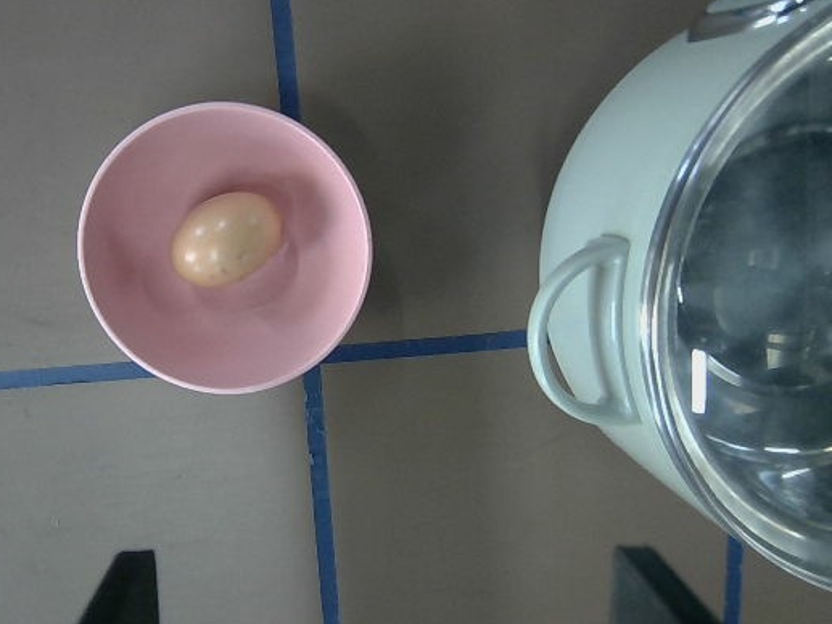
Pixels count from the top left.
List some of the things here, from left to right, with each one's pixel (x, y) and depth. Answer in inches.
1. beige potato: [224, 238]; 14.1 in
2. pink bowl: [261, 332]; 15.1 in

